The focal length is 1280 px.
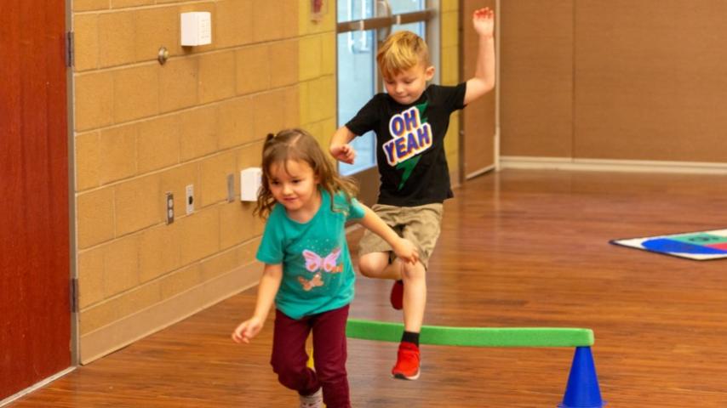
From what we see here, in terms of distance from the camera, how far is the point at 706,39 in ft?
27.7

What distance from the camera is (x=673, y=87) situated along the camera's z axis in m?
8.57

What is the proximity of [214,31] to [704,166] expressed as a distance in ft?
15.3

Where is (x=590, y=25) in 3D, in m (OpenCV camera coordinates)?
(1.54, -1.21, 8.69)

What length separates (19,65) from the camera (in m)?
3.84

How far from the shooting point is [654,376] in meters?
4.10

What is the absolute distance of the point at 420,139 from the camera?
12.6 feet

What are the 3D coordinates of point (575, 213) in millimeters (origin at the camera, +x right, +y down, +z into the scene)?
(1197, 55, 7250)

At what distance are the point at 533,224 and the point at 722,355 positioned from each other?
2.63 metres

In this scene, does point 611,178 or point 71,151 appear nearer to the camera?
point 71,151

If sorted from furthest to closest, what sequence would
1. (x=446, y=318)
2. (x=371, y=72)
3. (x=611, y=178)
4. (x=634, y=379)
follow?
(x=611, y=178), (x=371, y=72), (x=446, y=318), (x=634, y=379)

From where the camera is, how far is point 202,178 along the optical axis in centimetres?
504

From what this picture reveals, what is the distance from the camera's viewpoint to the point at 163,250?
477 centimetres

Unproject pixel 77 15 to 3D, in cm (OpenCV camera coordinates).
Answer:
(-92, -61, 413)

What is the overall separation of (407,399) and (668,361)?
96 centimetres

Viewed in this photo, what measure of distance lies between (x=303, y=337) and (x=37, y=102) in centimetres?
124

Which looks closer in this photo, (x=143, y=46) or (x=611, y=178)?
(x=143, y=46)

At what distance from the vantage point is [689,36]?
8.48 metres

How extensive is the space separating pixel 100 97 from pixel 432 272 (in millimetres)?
2021

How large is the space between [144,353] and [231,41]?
1.39 meters

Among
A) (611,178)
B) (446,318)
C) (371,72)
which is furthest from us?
(611,178)

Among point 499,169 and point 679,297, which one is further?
point 499,169

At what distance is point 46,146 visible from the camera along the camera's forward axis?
4004mm
